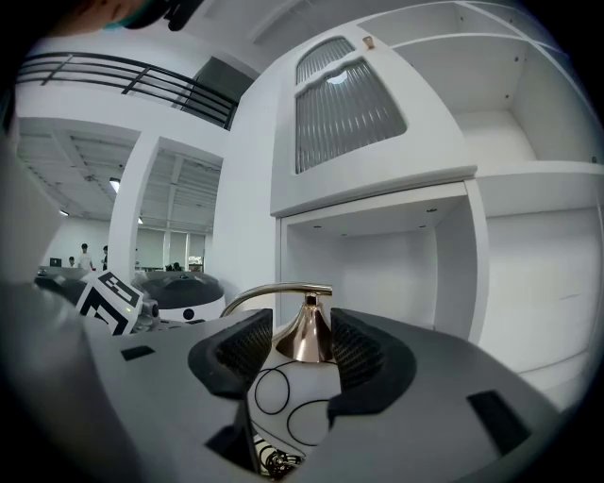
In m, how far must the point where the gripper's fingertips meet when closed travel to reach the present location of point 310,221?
0.151

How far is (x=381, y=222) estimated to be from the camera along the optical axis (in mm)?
228

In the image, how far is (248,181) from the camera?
0.920 metres

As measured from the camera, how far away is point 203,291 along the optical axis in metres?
0.605

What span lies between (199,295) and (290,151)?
72.9 cm

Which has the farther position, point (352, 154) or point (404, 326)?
point (352, 154)

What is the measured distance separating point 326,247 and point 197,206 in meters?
3.940

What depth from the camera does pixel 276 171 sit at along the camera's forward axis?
10.15 inches

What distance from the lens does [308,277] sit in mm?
286

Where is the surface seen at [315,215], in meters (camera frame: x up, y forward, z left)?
(0.037, 0.216, -0.021)

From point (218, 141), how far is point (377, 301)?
209.9 cm

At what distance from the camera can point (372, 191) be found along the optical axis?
0.155 m

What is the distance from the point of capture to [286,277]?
0.242 meters

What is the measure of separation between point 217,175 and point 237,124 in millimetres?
964

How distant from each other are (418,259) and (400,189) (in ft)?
0.841

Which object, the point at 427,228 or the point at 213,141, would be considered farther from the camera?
the point at 213,141

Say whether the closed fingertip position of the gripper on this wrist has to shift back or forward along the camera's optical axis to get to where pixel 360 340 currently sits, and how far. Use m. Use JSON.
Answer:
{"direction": "back", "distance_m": 0.044}

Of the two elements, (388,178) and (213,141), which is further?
(213,141)

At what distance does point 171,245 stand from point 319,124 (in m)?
6.757

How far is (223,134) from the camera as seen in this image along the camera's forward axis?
1425 mm

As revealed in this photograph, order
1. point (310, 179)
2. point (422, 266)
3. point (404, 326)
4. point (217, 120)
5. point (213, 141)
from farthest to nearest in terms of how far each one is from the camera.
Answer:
point (217, 120) → point (213, 141) → point (422, 266) → point (310, 179) → point (404, 326)

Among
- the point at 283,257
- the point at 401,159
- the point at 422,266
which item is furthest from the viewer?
the point at 422,266

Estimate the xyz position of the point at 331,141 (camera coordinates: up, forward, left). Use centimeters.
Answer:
(15.0, 18.9, -4.5)

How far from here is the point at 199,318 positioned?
1.796 feet

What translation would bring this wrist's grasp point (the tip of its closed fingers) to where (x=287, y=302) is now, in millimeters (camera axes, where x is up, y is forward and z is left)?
(-58, 133, 19)

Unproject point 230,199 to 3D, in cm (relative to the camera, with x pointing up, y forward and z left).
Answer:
(33.8, 110.1, 59.6)

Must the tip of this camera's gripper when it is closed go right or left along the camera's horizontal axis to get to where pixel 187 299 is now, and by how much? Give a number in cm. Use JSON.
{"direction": "left", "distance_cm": 52.0}
